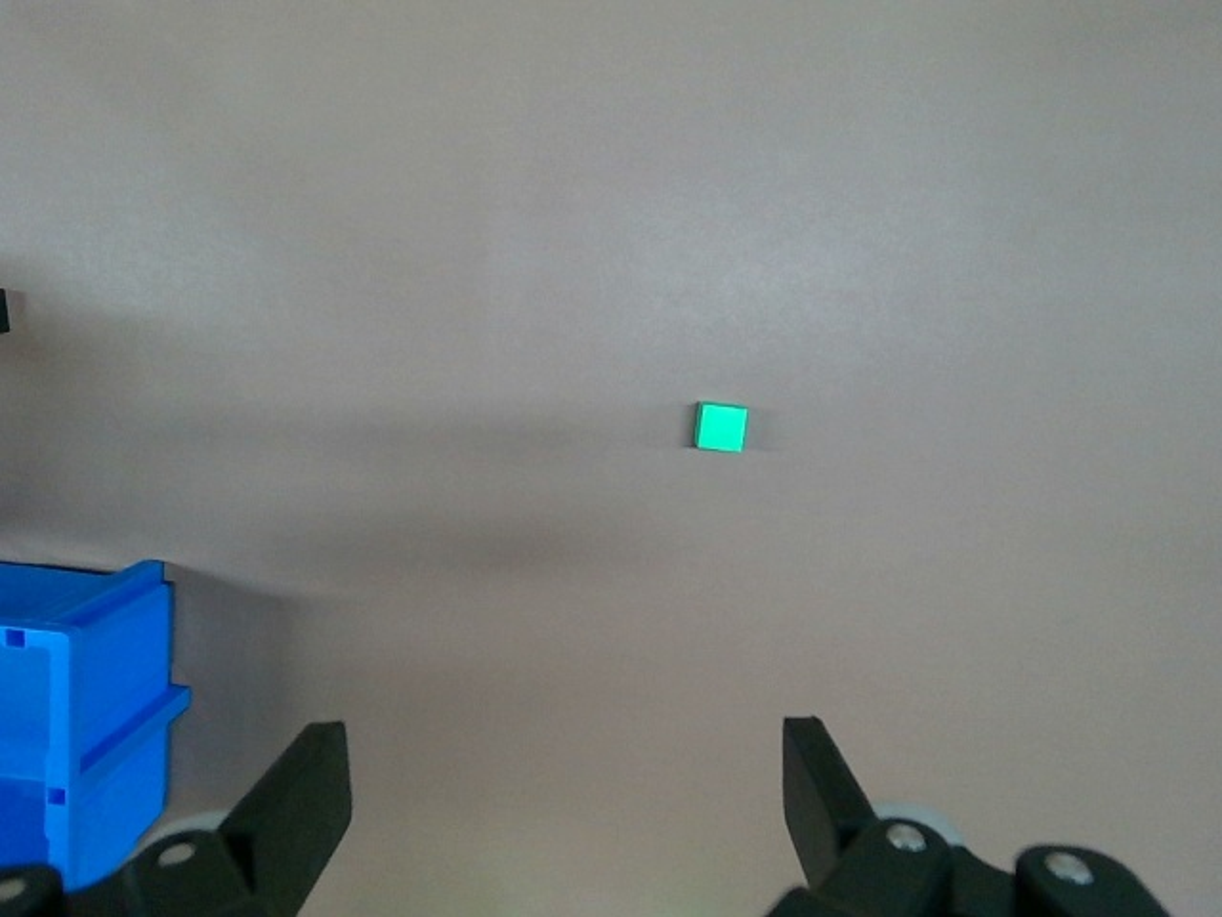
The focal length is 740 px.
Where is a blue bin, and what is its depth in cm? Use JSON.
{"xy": [90, 702], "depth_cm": 53.9}
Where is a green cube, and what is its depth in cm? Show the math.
Location: (718, 421)
Opposite edges: (695, 424), (745, 429)
Apparent span = sqrt((745 - 695)^2 + (429 - 424)^2) = 50 px
Physical span: about 3.9 cm
Distance from the camera = focal length * physical span / apparent span = 740 * 3.9 / 50 = 57.7 cm
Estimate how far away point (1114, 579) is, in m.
0.631
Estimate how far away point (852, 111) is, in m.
0.574
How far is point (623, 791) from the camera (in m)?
0.675
